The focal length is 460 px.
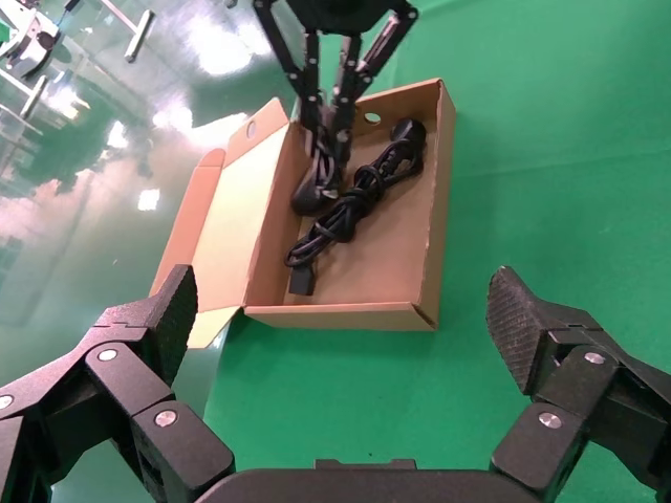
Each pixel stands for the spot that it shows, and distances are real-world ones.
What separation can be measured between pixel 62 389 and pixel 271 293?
1.275 ft

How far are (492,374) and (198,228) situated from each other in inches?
17.34

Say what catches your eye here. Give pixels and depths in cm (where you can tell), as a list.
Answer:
- box (347, 315): 40.4 cm
- power cord (351, 204)
- mouse (311, 198)

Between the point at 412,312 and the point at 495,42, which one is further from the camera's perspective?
the point at 495,42

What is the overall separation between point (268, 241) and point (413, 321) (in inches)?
7.46

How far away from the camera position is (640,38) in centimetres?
41.8

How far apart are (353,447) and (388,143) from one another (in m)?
0.32

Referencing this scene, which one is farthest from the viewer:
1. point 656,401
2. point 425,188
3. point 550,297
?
point 425,188

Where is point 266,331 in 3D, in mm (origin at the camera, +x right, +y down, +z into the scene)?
(-74, 87, 488)

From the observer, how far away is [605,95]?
0.41 meters

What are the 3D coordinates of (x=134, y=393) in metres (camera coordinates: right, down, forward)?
(-0.042, 0.030, 0.094)

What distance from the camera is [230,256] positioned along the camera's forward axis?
1.836ft

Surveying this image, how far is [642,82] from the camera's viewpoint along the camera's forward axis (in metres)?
0.40

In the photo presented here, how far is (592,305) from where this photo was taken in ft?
1.13

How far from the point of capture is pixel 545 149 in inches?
16.41

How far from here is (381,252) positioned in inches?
17.93

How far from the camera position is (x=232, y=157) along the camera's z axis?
65.7cm

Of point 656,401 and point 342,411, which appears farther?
point 342,411
